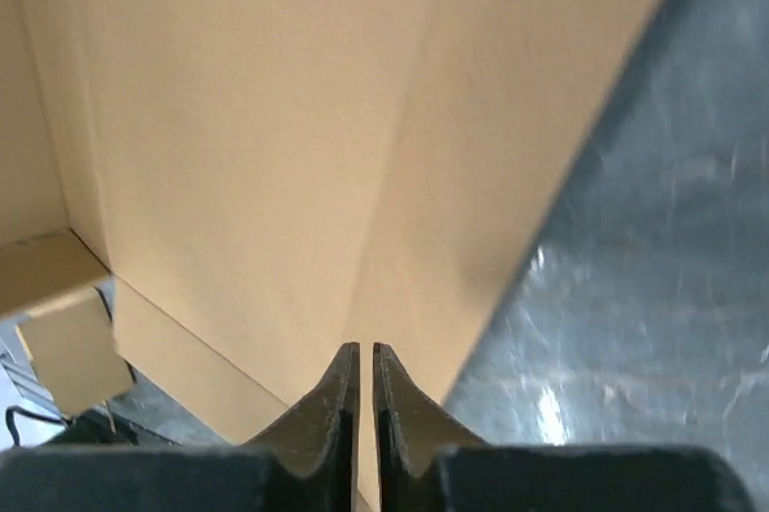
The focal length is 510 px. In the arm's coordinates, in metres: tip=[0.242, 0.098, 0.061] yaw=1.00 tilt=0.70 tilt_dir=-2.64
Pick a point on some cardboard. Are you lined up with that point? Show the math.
Cardboard: pixel (303, 168)
Spot straight below the gripper: (451, 277)
Error right in the image ≈ -0.068 m
Error up in the image ≈ 0.029 m
Image right, in the arm's axes = (cos(yaw), sin(yaw)) = (cos(1.00), sin(1.00)) = (0.540, 0.841)
Image up, in the arm's axes = (-sin(yaw), cos(yaw)) = (-0.841, 0.540)
Move = error right × image right + error up × image up = -0.068 × (0.540, 0.841) + 0.029 × (-0.841, 0.540) = (-0.061, -0.042) m
New position = tip + move = (0.242, 0.098) + (-0.061, -0.042) = (0.181, 0.056) m
Distance to move = √((-0.061)² + (-0.042)²) = 0.074 m
Lined up (within 0.02 m)? 0.074 ≥ 0.02, so no
